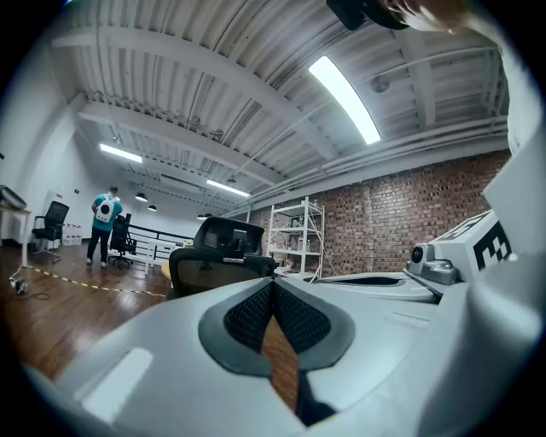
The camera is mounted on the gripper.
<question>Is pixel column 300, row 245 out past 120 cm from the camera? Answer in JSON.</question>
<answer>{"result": true}</answer>
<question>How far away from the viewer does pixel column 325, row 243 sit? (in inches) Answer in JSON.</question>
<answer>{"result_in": 97.2}</answer>
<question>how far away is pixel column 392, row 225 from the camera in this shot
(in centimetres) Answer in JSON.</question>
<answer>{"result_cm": 160.0}</answer>
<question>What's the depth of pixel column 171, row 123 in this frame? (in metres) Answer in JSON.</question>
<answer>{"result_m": 1.799}</answer>
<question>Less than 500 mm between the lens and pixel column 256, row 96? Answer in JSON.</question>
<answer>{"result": false}</answer>
